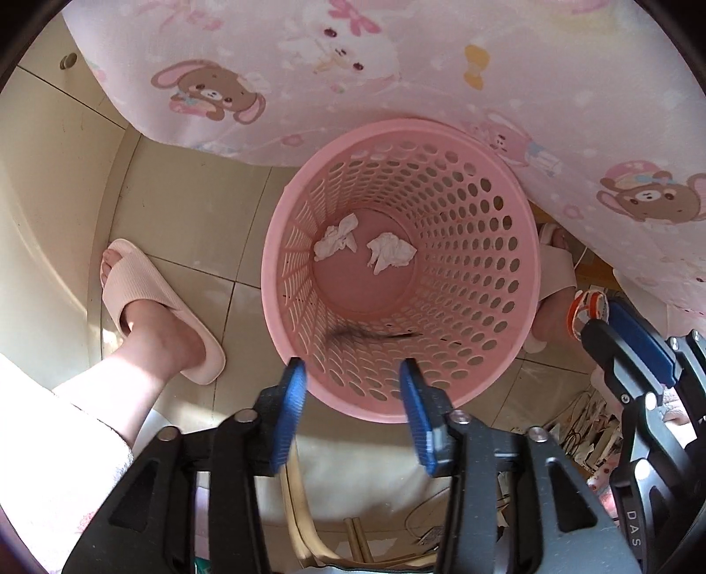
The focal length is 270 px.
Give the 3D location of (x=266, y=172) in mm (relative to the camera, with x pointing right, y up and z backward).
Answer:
(-123, 177, -350)

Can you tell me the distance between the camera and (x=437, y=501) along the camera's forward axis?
0.566 meters

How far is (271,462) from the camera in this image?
0.063 metres

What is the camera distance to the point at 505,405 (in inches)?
20.47

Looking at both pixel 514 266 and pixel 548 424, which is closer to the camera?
pixel 514 266

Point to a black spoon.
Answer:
(344, 335)

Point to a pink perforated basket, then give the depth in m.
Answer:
[270,264], 0.168 m

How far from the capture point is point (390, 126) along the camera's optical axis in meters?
0.164

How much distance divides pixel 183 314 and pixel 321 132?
1.017ft

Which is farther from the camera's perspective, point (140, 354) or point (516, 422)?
point (516, 422)

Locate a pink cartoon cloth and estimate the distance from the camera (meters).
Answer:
[397,66], 0.104 meters

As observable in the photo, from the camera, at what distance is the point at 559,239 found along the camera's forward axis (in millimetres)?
419

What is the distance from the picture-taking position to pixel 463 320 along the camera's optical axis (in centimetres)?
29.4

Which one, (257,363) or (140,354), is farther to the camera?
(257,363)

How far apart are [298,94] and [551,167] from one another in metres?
0.175

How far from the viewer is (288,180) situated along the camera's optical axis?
1.179 feet

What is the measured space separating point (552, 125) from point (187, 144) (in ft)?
0.828

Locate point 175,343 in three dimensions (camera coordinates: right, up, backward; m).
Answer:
(-0.225, -0.062, -0.291)

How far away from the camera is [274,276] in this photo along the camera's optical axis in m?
0.170

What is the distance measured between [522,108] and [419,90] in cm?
6.6
